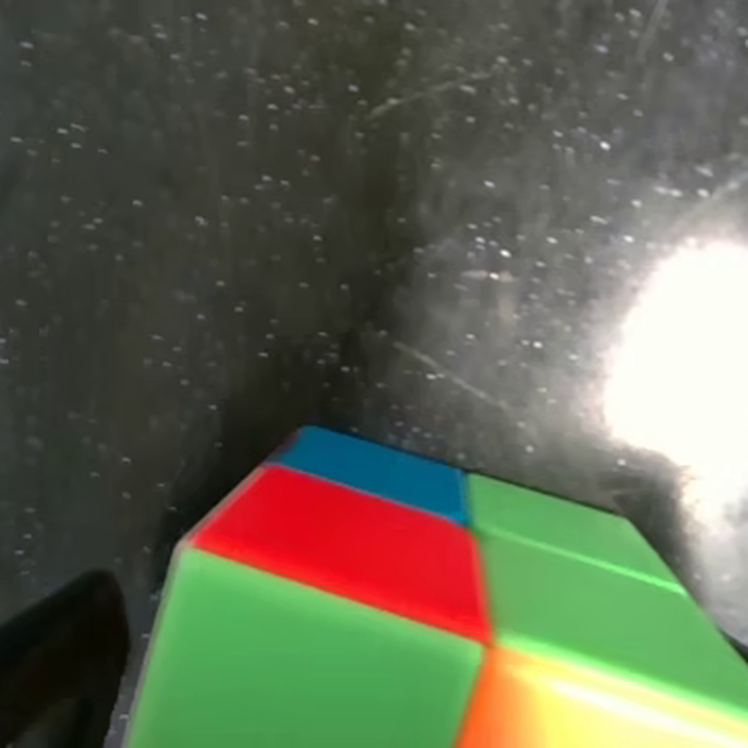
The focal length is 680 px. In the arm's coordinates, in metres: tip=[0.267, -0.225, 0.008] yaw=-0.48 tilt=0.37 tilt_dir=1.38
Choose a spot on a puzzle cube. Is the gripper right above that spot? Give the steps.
Puzzle cube: at (424, 624)
Going straight down, the gripper lands at: (383, 571)
Gap right in the image ≈ 0.008 m
Gap up in the image ≈ 0.015 m (measured parallel to the ground, though from here the point appears below the landing spot)
Image right, in the arm's axes = (cos(yaw), sin(yaw)) = (cos(-0.48), sin(-0.48)) = (0.887, -0.462)
Image up, in the arm's axes = (-sin(yaw), cos(yaw)) = (0.462, 0.887)
Move = gap right · image right + gap up · image up = 0.008 · (0.887, -0.462) + 0.015 · (0.462, 0.887) = (0.014, 0.010) m
New position = tip + move = (0.267, -0.225) + (0.014, 0.010) = (0.281, -0.215) m
Distance to move = √(0.014² + 0.010²) = 0.017 m
Lined up (within 0.02 m)? 0.017 < 0.02, so yes
